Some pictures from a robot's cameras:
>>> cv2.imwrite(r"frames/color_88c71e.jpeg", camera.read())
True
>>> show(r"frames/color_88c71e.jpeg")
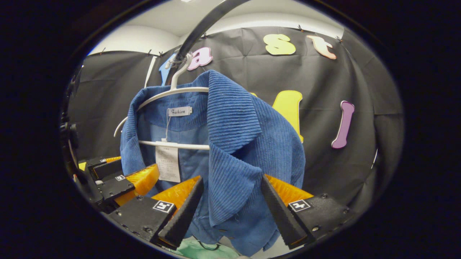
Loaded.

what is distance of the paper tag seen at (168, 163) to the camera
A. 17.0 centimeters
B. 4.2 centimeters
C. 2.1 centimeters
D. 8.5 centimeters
A
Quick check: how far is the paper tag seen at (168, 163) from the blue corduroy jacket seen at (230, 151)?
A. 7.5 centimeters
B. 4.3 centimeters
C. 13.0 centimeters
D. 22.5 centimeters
C
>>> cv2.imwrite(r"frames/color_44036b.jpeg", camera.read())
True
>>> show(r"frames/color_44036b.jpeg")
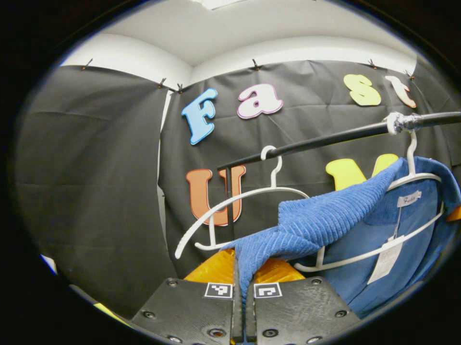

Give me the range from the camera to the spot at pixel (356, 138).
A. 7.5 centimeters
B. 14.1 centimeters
B
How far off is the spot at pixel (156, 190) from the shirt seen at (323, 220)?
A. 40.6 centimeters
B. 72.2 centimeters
B
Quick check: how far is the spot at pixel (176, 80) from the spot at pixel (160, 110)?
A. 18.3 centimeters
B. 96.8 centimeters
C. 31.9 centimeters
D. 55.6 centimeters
B
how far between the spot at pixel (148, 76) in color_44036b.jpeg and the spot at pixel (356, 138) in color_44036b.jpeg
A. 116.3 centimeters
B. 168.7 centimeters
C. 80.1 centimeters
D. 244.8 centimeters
B
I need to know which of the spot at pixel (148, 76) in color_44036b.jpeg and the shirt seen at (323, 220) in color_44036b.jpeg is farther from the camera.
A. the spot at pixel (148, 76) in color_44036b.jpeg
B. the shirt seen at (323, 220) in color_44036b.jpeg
A
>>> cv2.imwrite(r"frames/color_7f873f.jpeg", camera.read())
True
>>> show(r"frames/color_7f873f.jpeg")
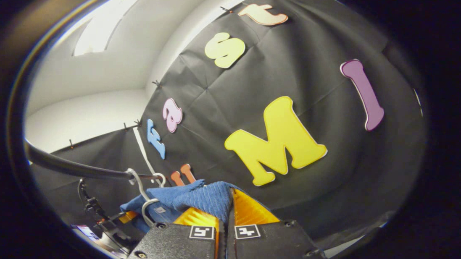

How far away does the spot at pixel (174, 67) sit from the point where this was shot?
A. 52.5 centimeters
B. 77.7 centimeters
B
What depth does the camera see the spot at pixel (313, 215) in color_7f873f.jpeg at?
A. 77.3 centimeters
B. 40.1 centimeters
B
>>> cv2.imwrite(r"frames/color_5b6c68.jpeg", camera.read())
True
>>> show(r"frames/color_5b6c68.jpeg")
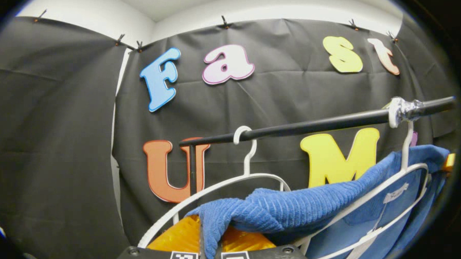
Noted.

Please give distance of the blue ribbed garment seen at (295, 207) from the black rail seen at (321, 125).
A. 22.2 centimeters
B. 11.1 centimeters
B
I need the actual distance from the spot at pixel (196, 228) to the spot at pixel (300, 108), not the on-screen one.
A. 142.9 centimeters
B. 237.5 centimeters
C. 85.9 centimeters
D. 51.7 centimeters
D
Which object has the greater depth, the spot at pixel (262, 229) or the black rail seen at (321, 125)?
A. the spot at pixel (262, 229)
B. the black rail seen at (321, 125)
B
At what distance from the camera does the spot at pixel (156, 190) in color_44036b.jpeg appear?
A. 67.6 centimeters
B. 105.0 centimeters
A
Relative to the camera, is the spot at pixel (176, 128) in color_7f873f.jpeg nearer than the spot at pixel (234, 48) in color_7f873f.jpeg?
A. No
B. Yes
A
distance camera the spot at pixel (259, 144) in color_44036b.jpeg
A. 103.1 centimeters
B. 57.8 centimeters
B
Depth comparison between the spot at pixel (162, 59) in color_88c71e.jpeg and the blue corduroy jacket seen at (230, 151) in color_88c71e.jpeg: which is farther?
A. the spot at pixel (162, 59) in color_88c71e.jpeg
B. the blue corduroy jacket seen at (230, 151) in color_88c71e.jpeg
A
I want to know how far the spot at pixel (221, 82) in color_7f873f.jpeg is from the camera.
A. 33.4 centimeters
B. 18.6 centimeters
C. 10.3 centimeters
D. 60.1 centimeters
D
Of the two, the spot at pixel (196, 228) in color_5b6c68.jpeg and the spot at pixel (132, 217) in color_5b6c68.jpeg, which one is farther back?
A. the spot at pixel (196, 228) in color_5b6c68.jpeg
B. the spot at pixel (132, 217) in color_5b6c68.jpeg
B
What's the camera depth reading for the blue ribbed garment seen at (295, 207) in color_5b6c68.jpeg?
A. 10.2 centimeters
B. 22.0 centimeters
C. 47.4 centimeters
A
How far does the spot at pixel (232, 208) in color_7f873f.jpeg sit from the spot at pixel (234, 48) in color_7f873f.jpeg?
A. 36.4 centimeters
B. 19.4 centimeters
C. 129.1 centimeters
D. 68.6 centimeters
D
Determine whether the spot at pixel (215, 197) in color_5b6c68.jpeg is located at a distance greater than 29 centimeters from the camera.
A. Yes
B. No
A
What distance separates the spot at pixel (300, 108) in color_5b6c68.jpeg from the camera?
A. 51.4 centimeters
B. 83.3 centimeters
A
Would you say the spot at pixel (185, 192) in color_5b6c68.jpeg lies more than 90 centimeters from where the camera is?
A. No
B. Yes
A
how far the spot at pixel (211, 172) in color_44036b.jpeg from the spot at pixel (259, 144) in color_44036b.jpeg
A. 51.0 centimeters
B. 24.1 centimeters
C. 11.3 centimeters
B
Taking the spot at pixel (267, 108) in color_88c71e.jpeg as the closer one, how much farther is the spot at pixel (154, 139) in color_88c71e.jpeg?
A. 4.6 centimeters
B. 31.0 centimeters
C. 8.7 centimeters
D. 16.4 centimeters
A
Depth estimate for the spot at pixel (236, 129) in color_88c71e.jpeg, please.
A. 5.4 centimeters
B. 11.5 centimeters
B
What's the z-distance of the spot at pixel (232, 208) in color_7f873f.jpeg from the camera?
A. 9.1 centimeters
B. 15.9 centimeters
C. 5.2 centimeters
A
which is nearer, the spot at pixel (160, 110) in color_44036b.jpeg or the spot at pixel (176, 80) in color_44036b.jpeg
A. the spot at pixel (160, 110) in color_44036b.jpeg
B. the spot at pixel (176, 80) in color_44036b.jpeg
A
